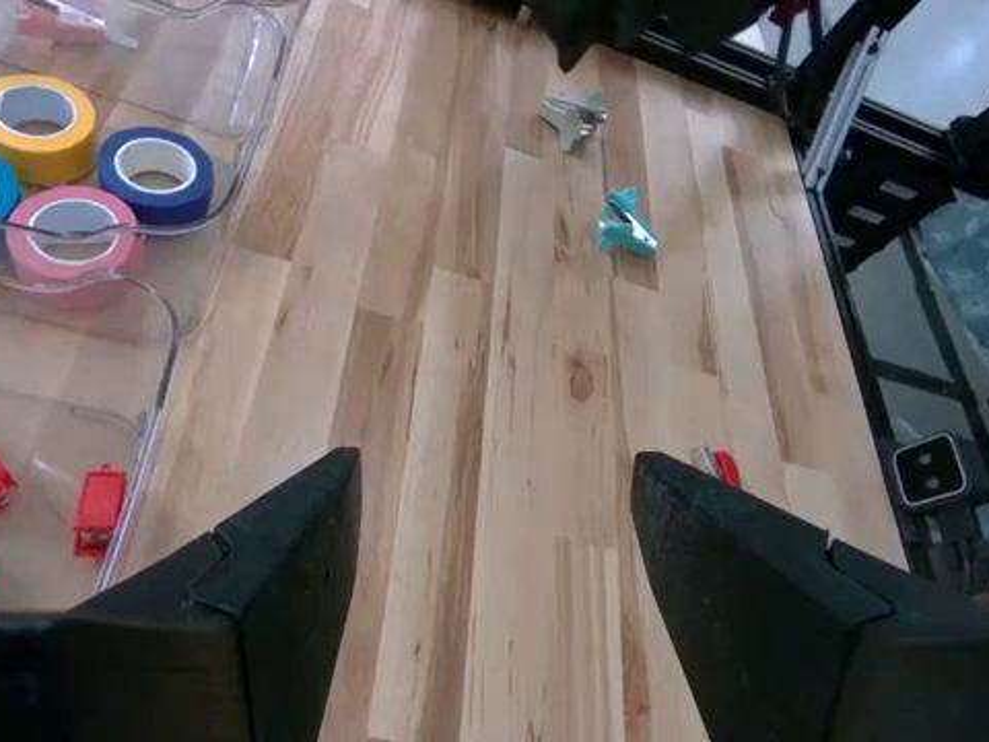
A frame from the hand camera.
Operator: Is the tape beyond a 300 mm straight-line reach from the fingertips of the gripper? Format: JSON
Robot: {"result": true}
Operator: camera fixed. does the yellow roll seen at (17, 99) move left or right to get centred horizontally? Format: JSON
Robot: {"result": "right"}
Operator: Horizontally speaking, would a leftward step take the gripper toward the pink roll seen at (73, 207)? Format: JSON
Robot: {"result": true}
